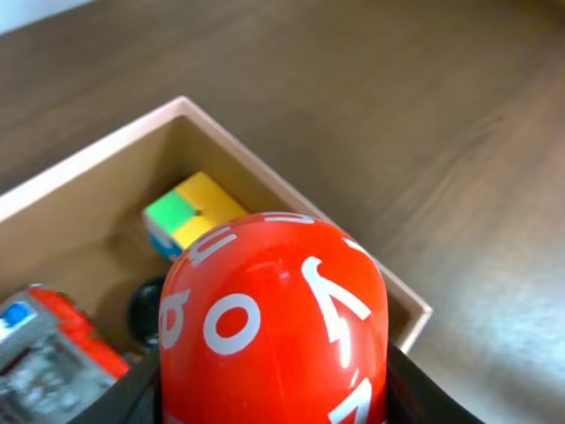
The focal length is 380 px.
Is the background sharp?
No, it's blurry
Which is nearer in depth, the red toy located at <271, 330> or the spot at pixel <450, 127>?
the red toy located at <271, 330>
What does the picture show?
A shiny red rounded object with white letters is held close to the camera above an open box of small colourful items on a brown wooden surface.
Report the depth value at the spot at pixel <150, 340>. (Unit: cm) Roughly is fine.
approximately 23 centimeters
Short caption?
Red lettered object above a box
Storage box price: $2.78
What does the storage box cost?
The storage box costs $2.78.
